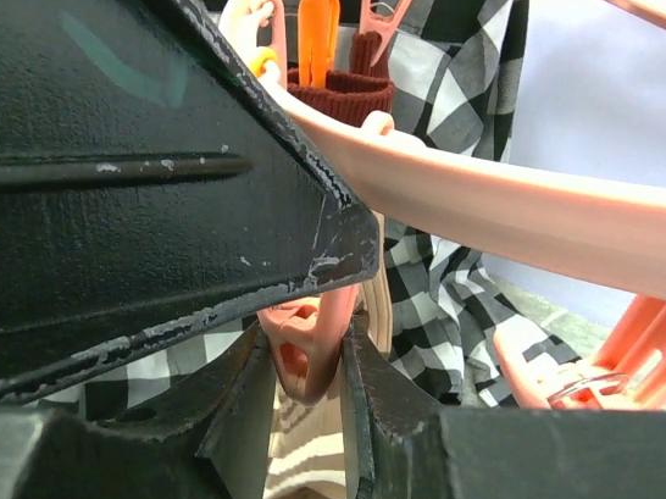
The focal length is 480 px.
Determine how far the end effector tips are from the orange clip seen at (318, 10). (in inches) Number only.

6.1

